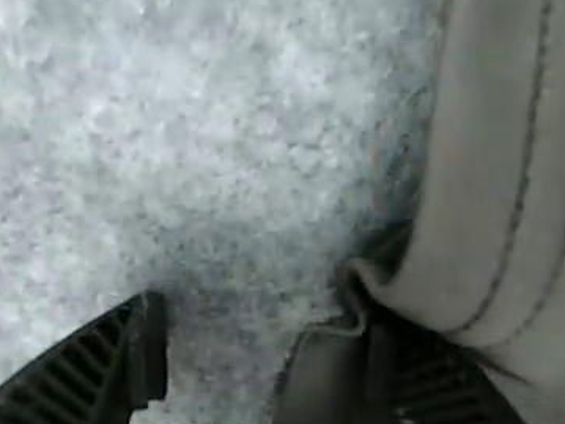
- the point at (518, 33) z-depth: 9.7 centimeters
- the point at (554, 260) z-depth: 10.7 centimeters
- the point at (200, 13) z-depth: 9.2 centimeters
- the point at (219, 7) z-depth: 9.2 centimeters
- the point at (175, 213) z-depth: 10.3 centimeters
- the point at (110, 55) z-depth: 9.2 centimeters
